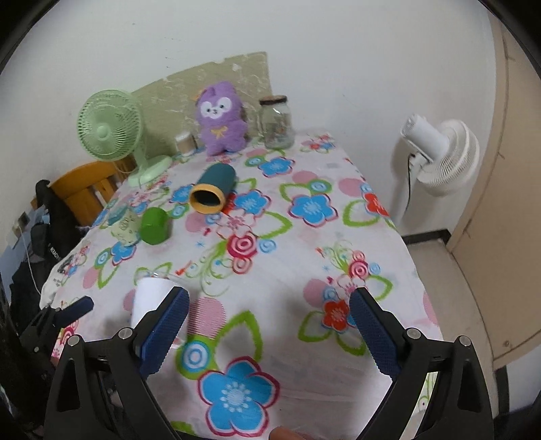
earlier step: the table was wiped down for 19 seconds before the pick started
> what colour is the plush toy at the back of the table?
purple
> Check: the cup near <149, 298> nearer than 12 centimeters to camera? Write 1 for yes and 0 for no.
0
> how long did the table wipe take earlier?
the table wipe took 19 seconds.
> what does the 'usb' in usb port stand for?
universal serial bus
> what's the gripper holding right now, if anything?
nothing, it's open
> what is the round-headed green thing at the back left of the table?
fan
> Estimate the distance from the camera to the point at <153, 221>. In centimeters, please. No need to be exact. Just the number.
31
